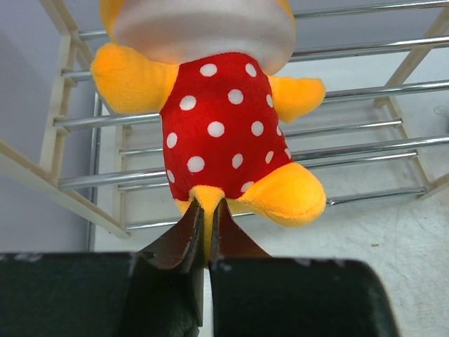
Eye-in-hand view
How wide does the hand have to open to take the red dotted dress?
The red dotted dress: about 63 mm.

